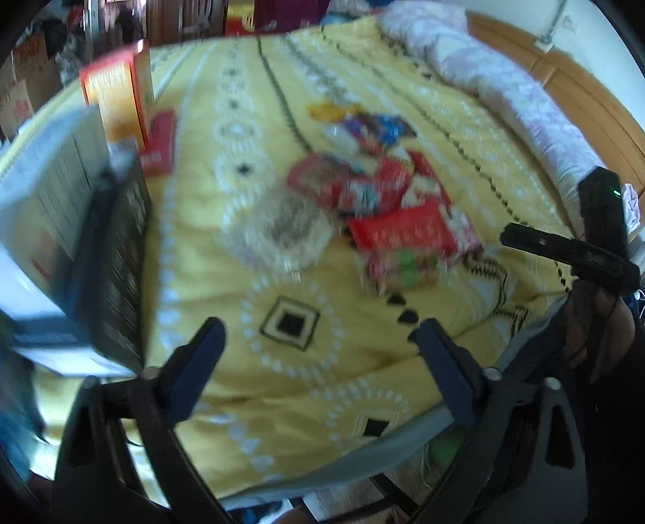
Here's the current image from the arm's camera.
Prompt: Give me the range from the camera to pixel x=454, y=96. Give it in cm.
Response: 52.5 centimeters

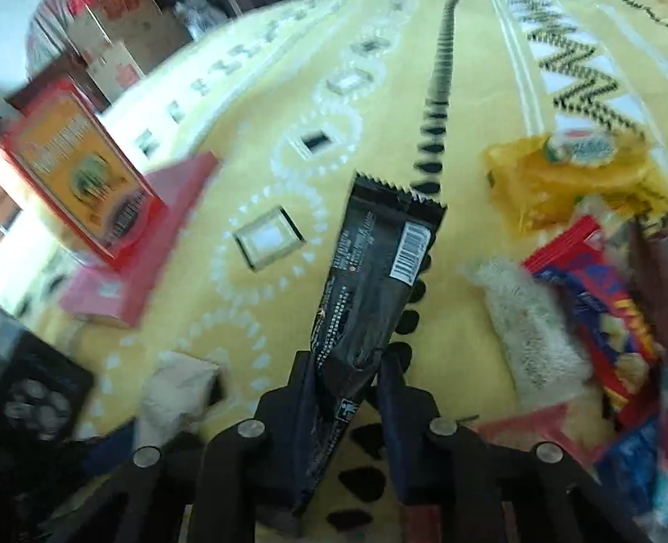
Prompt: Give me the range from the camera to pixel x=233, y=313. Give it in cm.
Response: 18.1 centimeters

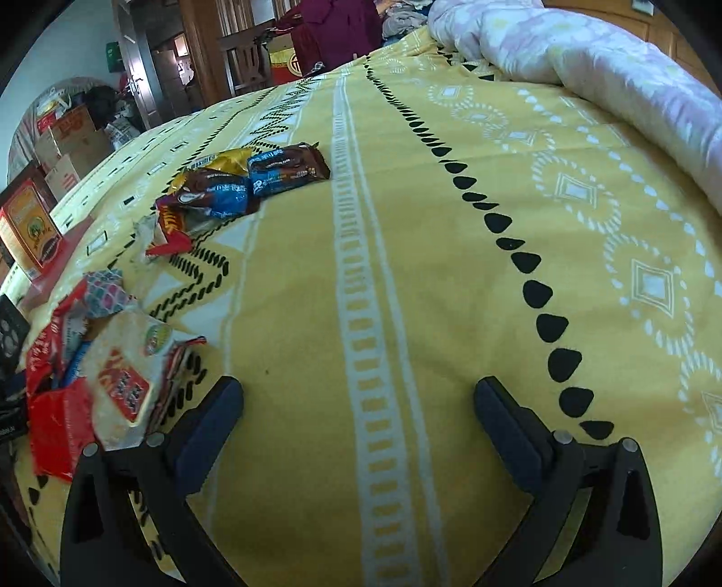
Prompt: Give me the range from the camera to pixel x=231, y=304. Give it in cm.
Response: 13.3 centimeters

